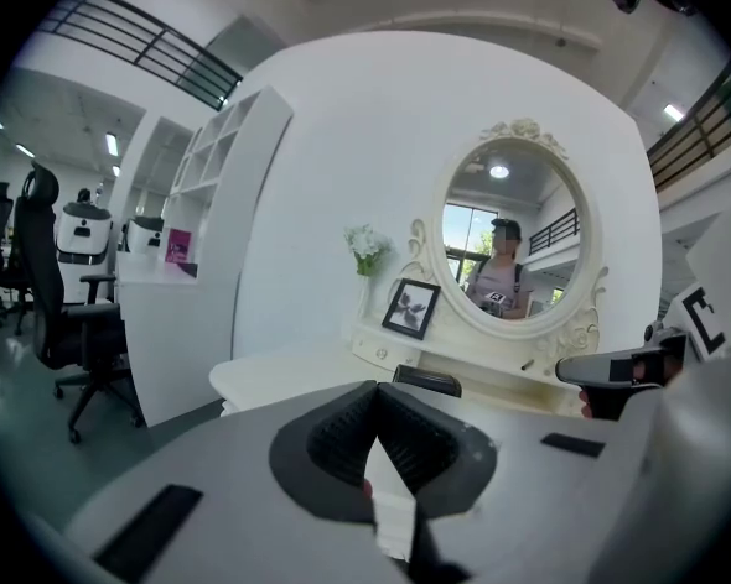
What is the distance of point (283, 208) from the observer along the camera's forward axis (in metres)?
0.834

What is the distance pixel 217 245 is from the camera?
802 mm

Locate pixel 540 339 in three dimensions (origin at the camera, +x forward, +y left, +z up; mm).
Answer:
(384, -476, -132)

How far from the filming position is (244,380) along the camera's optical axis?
0.269 metres

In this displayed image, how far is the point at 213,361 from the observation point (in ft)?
2.905

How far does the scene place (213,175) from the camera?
29.68 inches

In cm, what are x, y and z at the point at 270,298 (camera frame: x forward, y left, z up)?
(84.3, 45.2, -3.3)

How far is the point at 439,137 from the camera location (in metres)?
0.513

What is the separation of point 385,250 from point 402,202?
0.176 meters

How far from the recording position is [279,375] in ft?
1.037

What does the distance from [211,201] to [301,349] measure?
0.937 m

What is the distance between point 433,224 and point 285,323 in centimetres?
70.6

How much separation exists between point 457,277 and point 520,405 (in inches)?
14.99

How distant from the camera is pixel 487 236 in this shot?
47.6cm

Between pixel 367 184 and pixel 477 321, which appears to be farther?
pixel 367 184

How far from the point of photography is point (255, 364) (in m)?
0.323

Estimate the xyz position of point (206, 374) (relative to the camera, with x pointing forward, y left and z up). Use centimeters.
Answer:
(84.6, 91.9, -47.3)

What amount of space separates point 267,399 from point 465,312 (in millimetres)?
484

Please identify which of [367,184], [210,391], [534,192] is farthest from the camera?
[210,391]

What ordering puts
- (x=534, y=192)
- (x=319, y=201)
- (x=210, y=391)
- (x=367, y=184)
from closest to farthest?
(x=534, y=192)
(x=367, y=184)
(x=319, y=201)
(x=210, y=391)

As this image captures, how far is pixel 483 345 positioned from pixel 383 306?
0.314 m

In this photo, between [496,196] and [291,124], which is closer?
[496,196]

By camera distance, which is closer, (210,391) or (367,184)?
(367,184)
